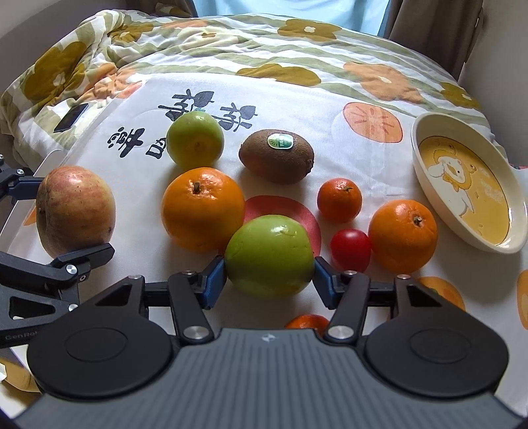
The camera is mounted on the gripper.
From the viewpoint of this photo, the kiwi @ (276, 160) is 19.4 centimetres away.
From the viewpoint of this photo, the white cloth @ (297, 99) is 29.3 centimetres away.
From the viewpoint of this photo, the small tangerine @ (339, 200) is 18.1 centimetres away.
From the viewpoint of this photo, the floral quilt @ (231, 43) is 80.9 centimetres away.
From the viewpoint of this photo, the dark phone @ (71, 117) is 56.5 centimetres away.
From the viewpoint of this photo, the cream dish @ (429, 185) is 18.6 centimetres away.
